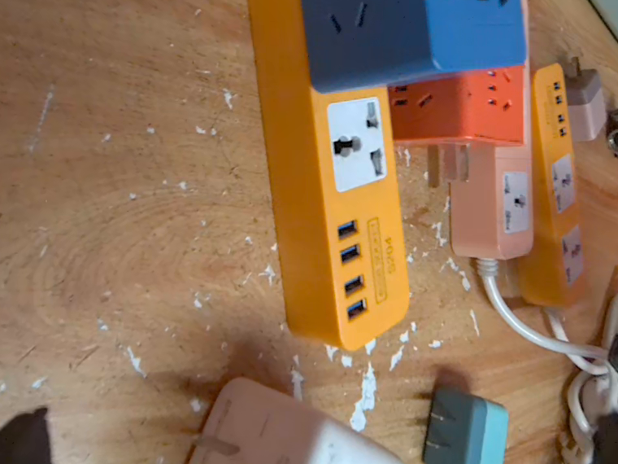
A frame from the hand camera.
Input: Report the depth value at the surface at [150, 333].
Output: About 202mm
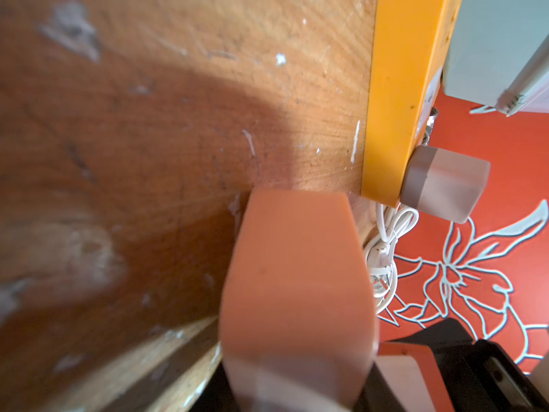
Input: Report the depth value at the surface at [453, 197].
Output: About 149mm
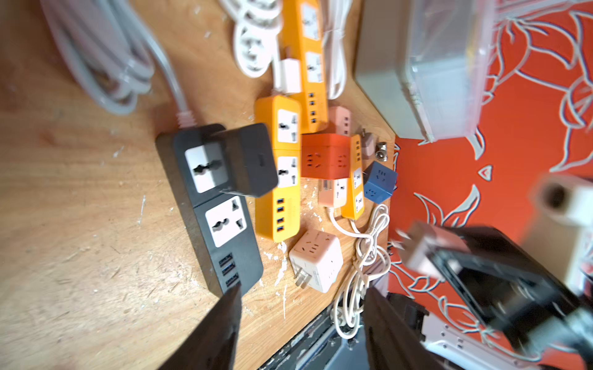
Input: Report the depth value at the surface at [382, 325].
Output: About 73mm
